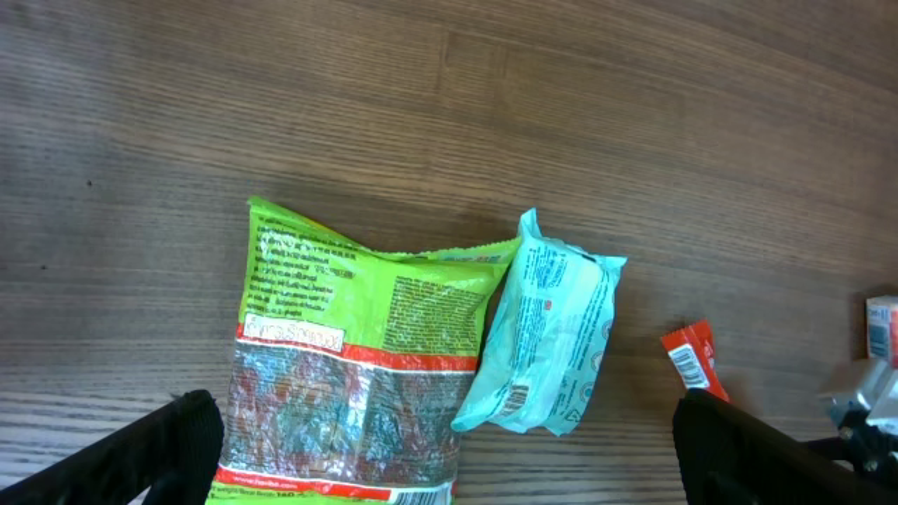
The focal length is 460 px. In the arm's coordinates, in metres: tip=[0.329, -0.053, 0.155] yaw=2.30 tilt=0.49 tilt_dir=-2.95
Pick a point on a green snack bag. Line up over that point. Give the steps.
Green snack bag: pixel (359, 323)
Going straight down, the gripper lands at: (375, 310)
Error right in the image ≈ -0.007 m
Error up in the image ≈ -0.007 m
Image right, in the arm's axes = (cos(yaw), sin(yaw)) = (cos(2.30), sin(2.30)) = (-0.666, 0.746)
Image up, in the arm's axes = (-sin(yaw), cos(yaw)) = (-0.746, -0.666)
Move = error right × image right + error up × image up = -0.007 × (-0.666, 0.746) + (-0.007) × (-0.746, -0.666) = (0.010, -0.001) m
Goal = tip + move = (0.329, -0.053) + (0.010, -0.001) = (0.339, -0.054) m
Distance to move = √(0.010² + (-0.001)²) = 0.010 m
Lined up before moving (within 0.02 m)? 0.010 < 0.02, so yes
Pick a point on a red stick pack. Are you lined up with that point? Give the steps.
Red stick pack: pixel (688, 344)
Going straight down, the gripper lands at: (375, 310)
Error right in the image ≈ 0.212 m
Error up in the image ≈ -0.034 m
Image right, in the arm's axes = (cos(yaw), sin(yaw)) = (cos(2.30), sin(2.30)) = (-0.666, 0.746)
Image up, in the arm's axes = (-sin(yaw), cos(yaw)) = (-0.746, -0.666)
Move = error right × image right + error up × image up = 0.212 × (-0.666, 0.746) + (-0.034) × (-0.746, -0.666) = (-0.116, 0.181) m
Goal = tip + move = (0.329, -0.053) + (-0.116, 0.181) = (0.213, 0.128) m
Distance to move = √((-0.116)² + 0.181²) = 0.215 m
Lined up (within 0.02 m)? 0.215 ≥ 0.02, so no
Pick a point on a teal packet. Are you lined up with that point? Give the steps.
Teal packet: pixel (547, 341)
Going straight down, the gripper lands at: (375, 310)
Error right in the image ≈ 0.093 m
Error up in the image ≈ -0.019 m
Image right, in the arm's axes = (cos(yaw), sin(yaw)) = (cos(2.30), sin(2.30)) = (-0.666, 0.746)
Image up, in the arm's axes = (-sin(yaw), cos(yaw)) = (-0.746, -0.666)
Move = error right × image right + error up × image up = 0.093 × (-0.666, 0.746) + (-0.019) × (-0.746, -0.666) = (-0.048, 0.082) m
Goal = tip + move = (0.329, -0.053) + (-0.048, 0.082) = (0.281, 0.029) m
Distance to move = √((-0.048)² + 0.082²) = 0.095 m
Lined up (within 0.02 m)? 0.095 ≥ 0.02, so no
